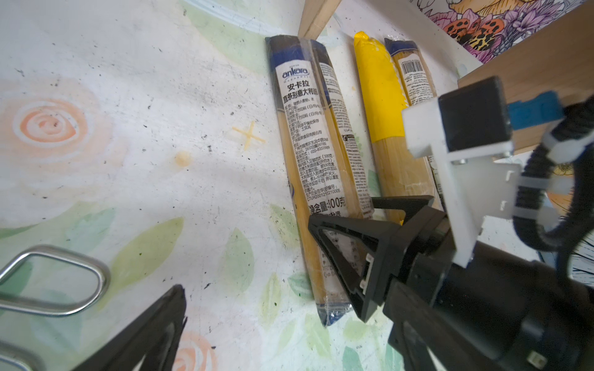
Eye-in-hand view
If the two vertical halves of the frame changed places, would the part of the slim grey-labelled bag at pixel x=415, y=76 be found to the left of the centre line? Yes.
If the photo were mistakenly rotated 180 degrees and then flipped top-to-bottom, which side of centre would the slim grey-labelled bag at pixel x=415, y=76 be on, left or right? Left.
